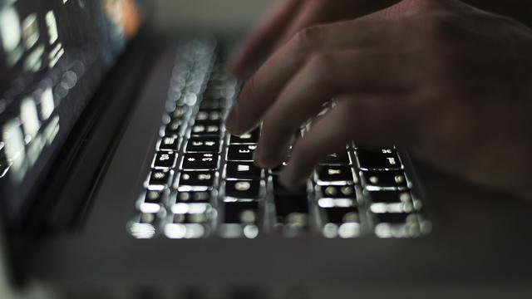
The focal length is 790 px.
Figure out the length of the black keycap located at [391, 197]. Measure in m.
0.016

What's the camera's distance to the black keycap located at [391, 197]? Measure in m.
0.295

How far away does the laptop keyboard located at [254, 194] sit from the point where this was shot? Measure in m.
0.298

